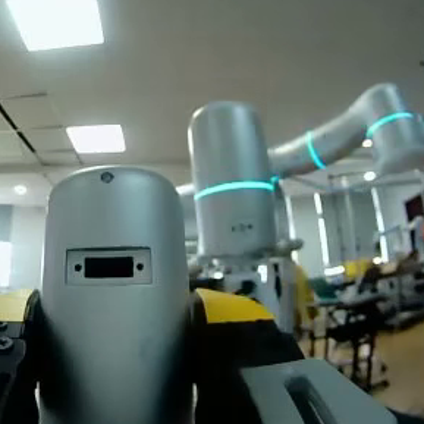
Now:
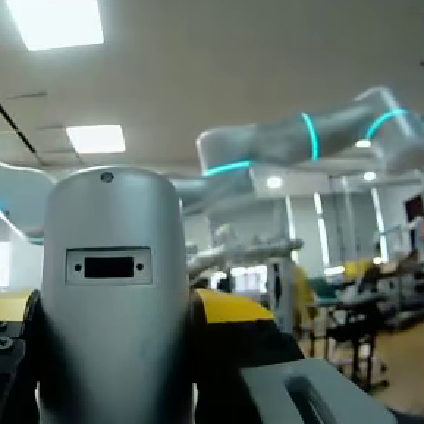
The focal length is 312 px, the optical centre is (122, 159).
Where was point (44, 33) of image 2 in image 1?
[44, 32]
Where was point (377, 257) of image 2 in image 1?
[377, 257]
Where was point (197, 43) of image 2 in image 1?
[196, 43]
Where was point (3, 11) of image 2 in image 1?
[3, 11]
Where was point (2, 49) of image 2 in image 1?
[1, 49]
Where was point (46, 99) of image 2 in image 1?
[45, 99]
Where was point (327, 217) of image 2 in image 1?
[327, 217]
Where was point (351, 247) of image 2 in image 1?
[351, 247]
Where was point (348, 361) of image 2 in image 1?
[348, 361]
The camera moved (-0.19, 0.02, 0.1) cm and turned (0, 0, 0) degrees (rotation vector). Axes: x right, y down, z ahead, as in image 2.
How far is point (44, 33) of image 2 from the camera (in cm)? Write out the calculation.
Match in image 1: (44, 32)
Lens distortion: too large to triangulate
Estimated depth ≈ 203.4 cm
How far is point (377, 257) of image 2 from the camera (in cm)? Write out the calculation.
Match in image 1: (377, 257)
Lens distortion: too large to triangulate
Estimated depth ≈ 344.0 cm
